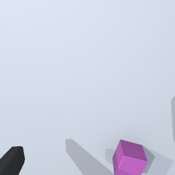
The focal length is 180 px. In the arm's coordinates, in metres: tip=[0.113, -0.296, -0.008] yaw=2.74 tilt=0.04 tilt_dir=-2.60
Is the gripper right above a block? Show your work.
Block: at (129, 160)
Spot straight below the gripper: (111, 118)
Error right in the picture ≈ 0.012 m
Error up in the picture ≈ -0.023 m
Picture right, in the arm's axes = (cos(yaw), sin(yaw)) = (cos(2.74), sin(2.74)) = (-0.920, 0.391)
Picture up, in the arm's axes = (-sin(yaw), cos(yaw)) = (-0.391, -0.920)
Move = error right * picture right + error up * picture up = 0.012 * (-0.920, 0.391) + (-0.023) * (-0.391, -0.920) = (-0.002, 0.026) m
Target = tip + move = (0.113, -0.296) + (-0.002, 0.026) = (0.111, -0.270) m
Distance to move = sqrt((-0.002)^2 + 0.026^2) = 0.026 m
Lined up (within 0.02 m)? 0.026 >= 0.02, so no
